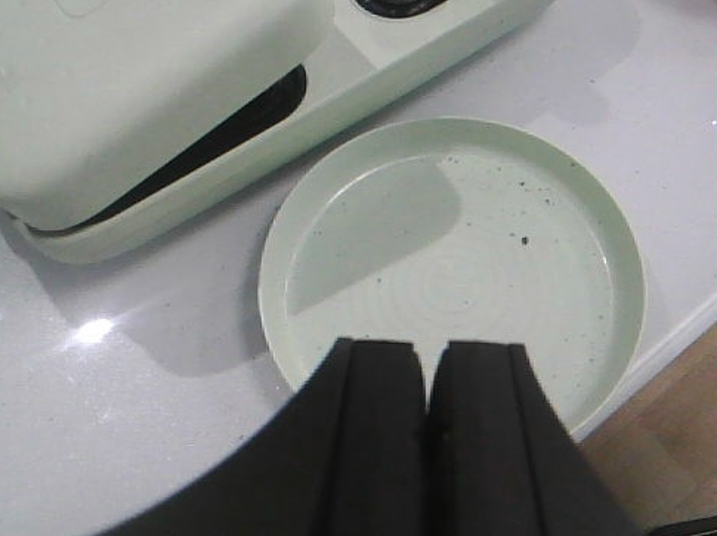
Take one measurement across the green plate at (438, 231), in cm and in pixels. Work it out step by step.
True size ≈ 18.4 cm
Edges: (270, 236), (644, 294)
Size in pixels = √((644 - 270)² + (294 - 236)²) = 378 px
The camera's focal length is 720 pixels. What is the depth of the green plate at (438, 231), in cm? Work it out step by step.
Depth = focal length × true size / size in pixels = 720 × 18.4 / 378 = 35.0 cm
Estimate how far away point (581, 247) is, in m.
0.373
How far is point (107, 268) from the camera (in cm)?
37.1
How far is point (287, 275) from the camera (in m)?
0.360
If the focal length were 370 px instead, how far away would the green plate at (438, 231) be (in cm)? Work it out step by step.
Depth = focal length × true size / size in pixels = 370 × 18.4 / 378 = 18.0 cm
